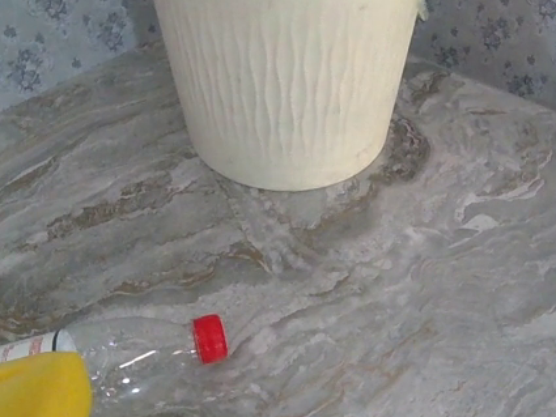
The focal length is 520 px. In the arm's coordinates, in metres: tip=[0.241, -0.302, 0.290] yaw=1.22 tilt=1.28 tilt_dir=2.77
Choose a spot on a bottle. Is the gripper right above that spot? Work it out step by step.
Bottle: at (134, 354)
Going straight down, the gripper lands: below the image
Offset right in the image ≈ -0.140 m
Offset up in the image ≈ 0.150 m
Image right, in the arm's axes = (cos(yaw), sin(yaw)) = (cos(1.22), sin(1.22)) = (0.344, 0.939)
Image up, in the arm's axes = (-sin(yaw), cos(yaw)) = (-0.939, 0.344)
Move = offset right × image right + offset up × image up = -0.140 × (0.344, 0.939) + 0.150 × (-0.939, 0.344) = (-0.189, -0.080) m
Goal = tip + move = (0.241, -0.302) + (-0.189, -0.080) = (0.052, -0.382) m
Distance to move = √((-0.189)² + (-0.080)²) = 0.205 m
Lined up (within 0.02 m)? 0.205 ≥ 0.02, so no
